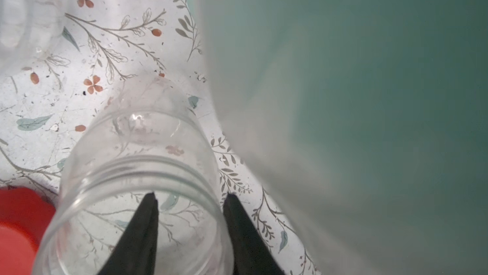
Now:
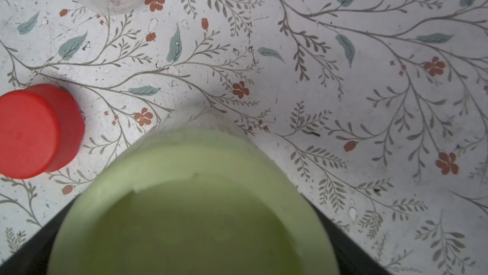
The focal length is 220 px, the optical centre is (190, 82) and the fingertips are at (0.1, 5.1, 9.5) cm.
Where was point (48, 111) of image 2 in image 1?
[27, 240]
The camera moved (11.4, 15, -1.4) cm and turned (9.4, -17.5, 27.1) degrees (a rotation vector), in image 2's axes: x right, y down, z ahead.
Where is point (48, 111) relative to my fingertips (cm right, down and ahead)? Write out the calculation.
Match in image 1: (27, 240)
Lens distortion: small
Corrected for the turn = (27, 240) rotated by (-9.4, 17.5, -27.1) degrees = (190, 324)
Parallax in y = 324 - 111 = 213 px
Pixels from centre = 324 - 82 = 242 px
Depth = (focal length * move down - pixels from centre * move ahead) / parallax = (220 * 15 - 242 * (-1.4)) / 213 = (3300 - (-338.8)) / 213 = 3638.8 / 213 = 17.1 cm
Right of the camera ~ -11.1 cm
Down from the camera ~ 2.1 cm
From the fingertips = (right, down, depth) - fingertips = (-11.1, 2.1, 17.1) - (0.1, 5.1, 9.5) = (-11.2, -3.0, 7.6) cm
Would closing now pinch that exact spot? no
